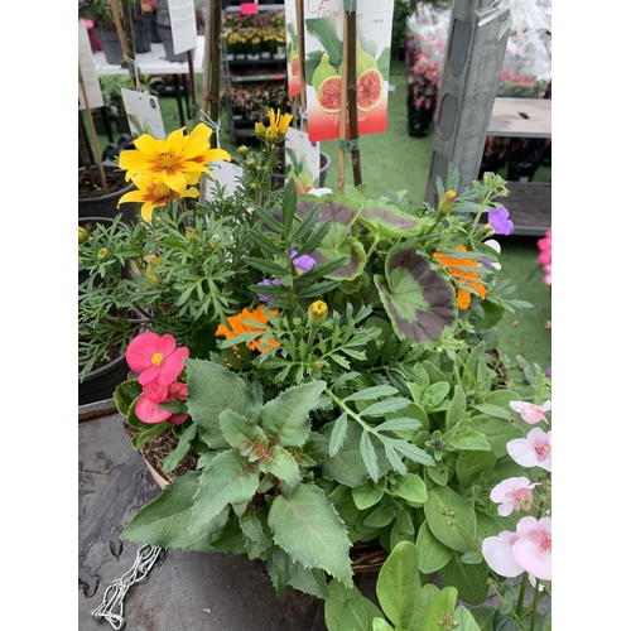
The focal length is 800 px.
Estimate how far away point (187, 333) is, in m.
0.739
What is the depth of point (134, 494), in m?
0.794
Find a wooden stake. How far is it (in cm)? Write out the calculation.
Position in the image: (353, 96)
Opposite edges: (351, 11), (356, 186)
Apparent span = sqrt((356 - 351)^2 + (186 - 11)^2) = 175 px
Physical span: about 17.7 cm
Depth = focal length * physical span / apparent span = 800 * 17.7 / 175 = 80.9 cm
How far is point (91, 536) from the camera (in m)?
0.759
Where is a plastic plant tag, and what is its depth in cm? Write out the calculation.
Position in the image: (88, 72)
Opposite edges: (80, 23), (94, 107)
Apparent span = sqrt((94 - 80)^2 + (107 - 23)^2) = 85 px
Physical span: about 12.8 cm
Depth = focal length * physical span / apparent span = 800 * 12.8 / 85 = 120.5 cm
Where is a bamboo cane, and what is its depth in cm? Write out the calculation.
Position in the image: (343, 109)
Opposite edges: (341, 192), (346, 11)
Apparent span = sqrt((346 - 341)^2 + (192 - 11)^2) = 181 px
Physical span: about 19.1 cm
Depth = focal length * physical span / apparent span = 800 * 19.1 / 181 = 84.4 cm
